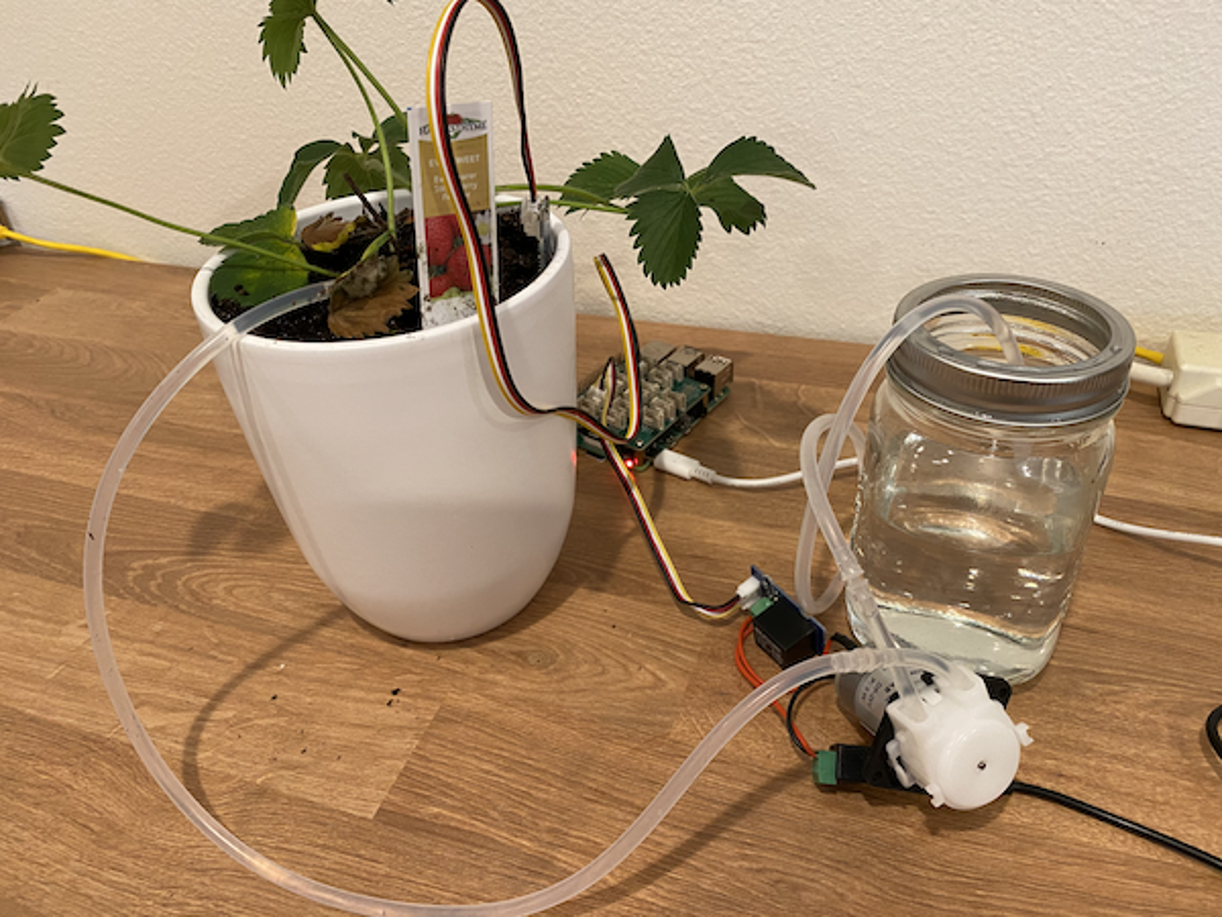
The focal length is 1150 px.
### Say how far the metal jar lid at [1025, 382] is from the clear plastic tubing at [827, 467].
around 9.2 centimeters

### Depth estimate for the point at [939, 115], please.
around 56.9 centimeters

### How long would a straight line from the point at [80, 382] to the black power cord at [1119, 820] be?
around 54.7 centimeters

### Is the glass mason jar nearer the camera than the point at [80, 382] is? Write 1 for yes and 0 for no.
1

